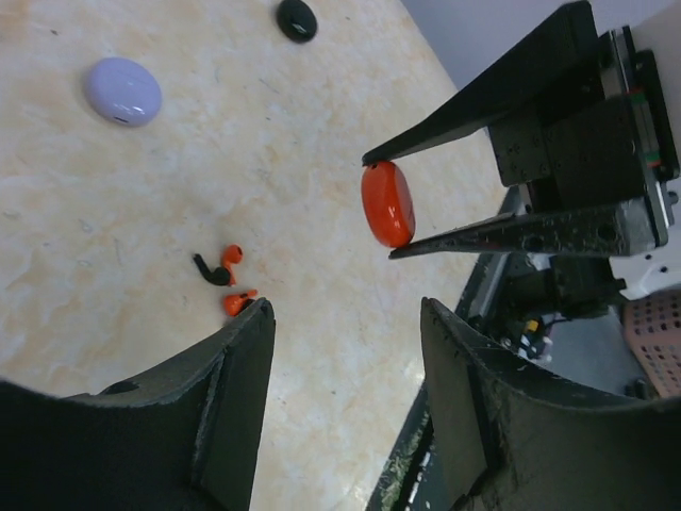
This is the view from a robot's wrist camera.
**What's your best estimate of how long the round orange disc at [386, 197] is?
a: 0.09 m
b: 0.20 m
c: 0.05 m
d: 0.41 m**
c: 0.05 m

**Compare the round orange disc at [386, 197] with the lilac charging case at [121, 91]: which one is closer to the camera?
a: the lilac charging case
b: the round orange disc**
b: the round orange disc

